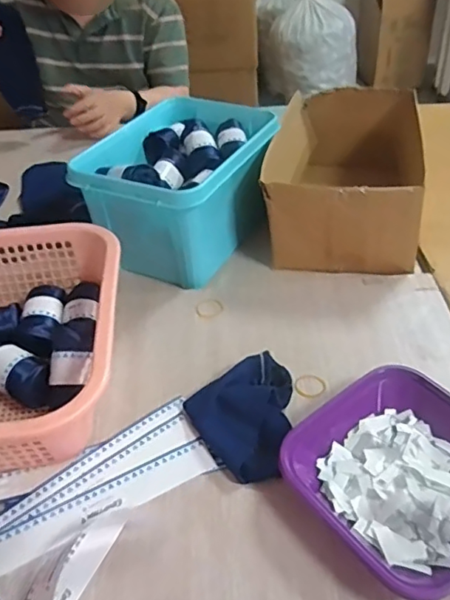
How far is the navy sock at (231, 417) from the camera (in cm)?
55.7
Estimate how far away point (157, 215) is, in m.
0.73
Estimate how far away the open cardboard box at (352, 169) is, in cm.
85.7
